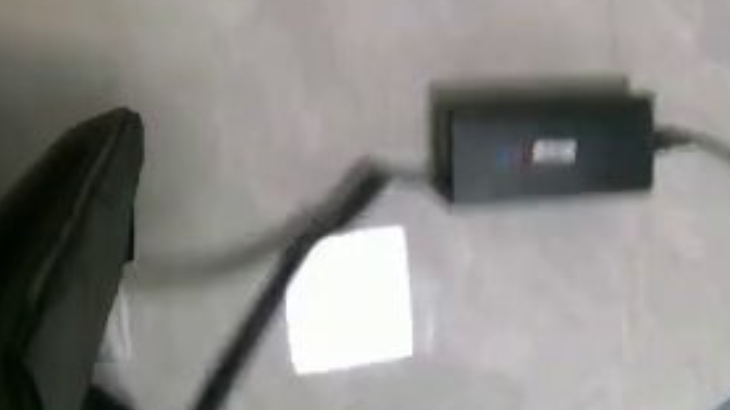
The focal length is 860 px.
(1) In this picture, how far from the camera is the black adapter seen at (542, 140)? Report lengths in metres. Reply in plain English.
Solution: Looks like 0.787m.
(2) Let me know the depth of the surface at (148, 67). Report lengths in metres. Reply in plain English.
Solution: It's roughly 0.759m from the lens.
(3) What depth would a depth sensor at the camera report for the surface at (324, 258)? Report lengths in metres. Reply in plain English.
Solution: About 0.821m from the camera.
